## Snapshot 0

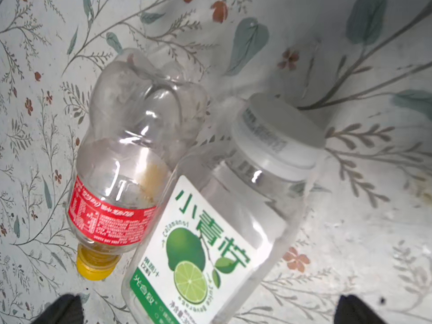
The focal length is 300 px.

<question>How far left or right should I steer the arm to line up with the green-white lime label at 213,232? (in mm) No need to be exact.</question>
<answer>4 millimetres to the right.</answer>
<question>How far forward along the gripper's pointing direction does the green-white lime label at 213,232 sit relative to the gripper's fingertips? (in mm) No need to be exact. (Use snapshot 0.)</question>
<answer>47 millimetres.</answer>
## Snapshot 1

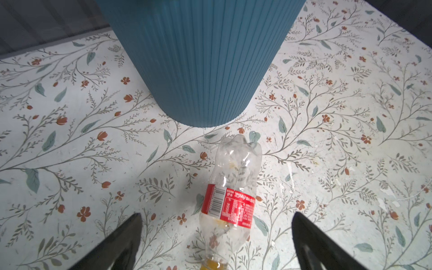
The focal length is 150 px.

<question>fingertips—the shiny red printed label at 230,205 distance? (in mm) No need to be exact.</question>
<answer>72 millimetres.</answer>
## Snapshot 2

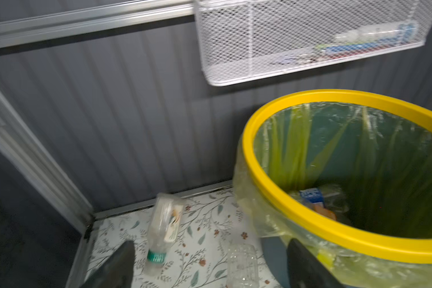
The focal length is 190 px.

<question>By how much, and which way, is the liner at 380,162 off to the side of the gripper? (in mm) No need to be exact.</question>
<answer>296 millimetres to the right.</answer>
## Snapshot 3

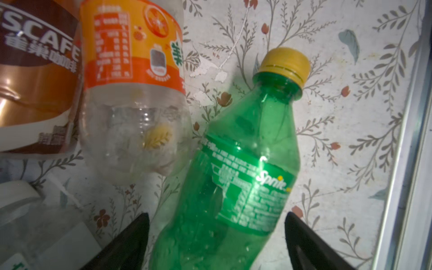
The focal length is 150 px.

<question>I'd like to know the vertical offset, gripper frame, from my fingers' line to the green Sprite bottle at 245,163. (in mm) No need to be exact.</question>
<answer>43 millimetres up.</answer>
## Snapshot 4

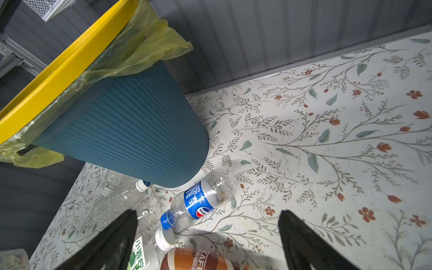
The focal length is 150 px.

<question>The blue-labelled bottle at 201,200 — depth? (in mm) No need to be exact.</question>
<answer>272 millimetres.</answer>
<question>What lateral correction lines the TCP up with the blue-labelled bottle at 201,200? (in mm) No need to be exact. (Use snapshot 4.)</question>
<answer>11 millimetres to the left.</answer>
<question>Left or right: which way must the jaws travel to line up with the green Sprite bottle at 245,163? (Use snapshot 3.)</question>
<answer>Right.</answer>
